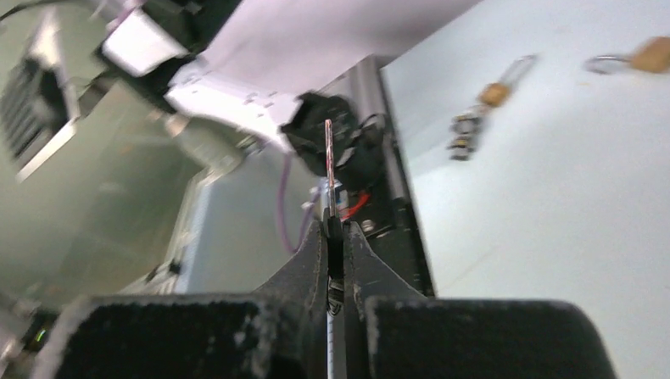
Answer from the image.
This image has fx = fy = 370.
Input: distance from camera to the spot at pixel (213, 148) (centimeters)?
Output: Looks like 78.3 cm.
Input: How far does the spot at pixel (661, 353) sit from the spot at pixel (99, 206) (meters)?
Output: Looks like 1.752 m.
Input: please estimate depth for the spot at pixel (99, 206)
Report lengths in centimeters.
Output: About 151.8 cm from the camera.
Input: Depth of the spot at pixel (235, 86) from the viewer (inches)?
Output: Around 18.4 in.
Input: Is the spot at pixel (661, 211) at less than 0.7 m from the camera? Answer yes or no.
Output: yes
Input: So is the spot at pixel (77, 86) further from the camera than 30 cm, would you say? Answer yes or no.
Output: yes
